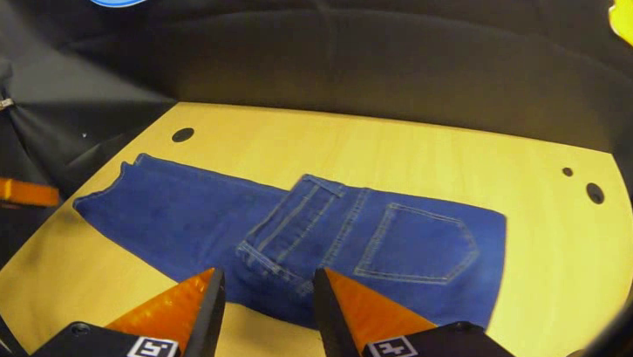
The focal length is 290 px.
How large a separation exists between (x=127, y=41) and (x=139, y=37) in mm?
43

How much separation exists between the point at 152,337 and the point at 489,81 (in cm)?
50.3

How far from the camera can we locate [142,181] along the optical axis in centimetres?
46.5

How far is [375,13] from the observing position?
0.32 meters

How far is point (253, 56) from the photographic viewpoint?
44.6cm

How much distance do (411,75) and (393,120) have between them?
0.443 feet

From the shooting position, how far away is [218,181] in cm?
44.7

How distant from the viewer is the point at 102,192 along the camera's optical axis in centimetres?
44.9

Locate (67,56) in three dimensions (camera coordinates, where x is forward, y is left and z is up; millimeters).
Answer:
(462, 664, 372)

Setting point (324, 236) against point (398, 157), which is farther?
point (398, 157)

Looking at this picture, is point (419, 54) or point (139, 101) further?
point (139, 101)

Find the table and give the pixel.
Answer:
(539, 286)

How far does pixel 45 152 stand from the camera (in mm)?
541

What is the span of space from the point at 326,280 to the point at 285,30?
0.40m

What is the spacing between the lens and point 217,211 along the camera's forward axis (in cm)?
40.1

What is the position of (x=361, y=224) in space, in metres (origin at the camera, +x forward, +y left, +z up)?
(0.327, -0.055, -0.062)

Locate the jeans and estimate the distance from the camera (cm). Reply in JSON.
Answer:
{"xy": [312, 238], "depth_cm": 32.2}

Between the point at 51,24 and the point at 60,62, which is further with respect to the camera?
the point at 60,62

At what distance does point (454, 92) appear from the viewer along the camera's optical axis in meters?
0.41
